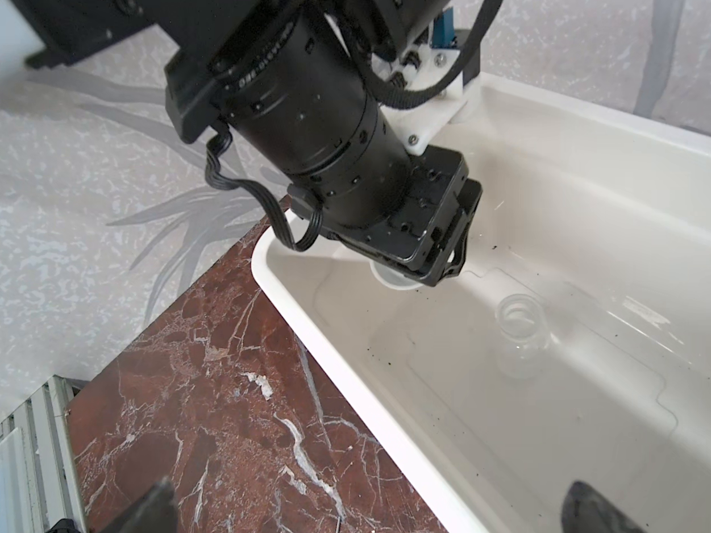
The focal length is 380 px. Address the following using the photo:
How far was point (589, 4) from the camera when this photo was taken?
41.0 cm

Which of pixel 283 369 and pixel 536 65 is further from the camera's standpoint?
pixel 536 65

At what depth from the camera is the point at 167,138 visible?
0.534 meters

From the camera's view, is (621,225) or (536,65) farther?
(536,65)

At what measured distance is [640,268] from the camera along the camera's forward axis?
288 millimetres

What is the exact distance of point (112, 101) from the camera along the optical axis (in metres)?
0.478

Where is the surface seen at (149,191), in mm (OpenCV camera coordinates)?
(-288, -98, 548)

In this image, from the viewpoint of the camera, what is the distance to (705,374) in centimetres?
29.0

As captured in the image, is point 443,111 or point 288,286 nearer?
point 443,111

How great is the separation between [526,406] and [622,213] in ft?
0.538

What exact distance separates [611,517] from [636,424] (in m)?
0.282

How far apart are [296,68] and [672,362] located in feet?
1.151

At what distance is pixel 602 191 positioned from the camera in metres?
0.273

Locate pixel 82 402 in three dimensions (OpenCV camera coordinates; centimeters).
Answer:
(-37.3, 17.5, 52.9)

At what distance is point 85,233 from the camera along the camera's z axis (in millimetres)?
523

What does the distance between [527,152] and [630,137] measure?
80 millimetres

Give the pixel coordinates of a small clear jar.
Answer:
(521, 336)

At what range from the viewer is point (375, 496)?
1.096 feet
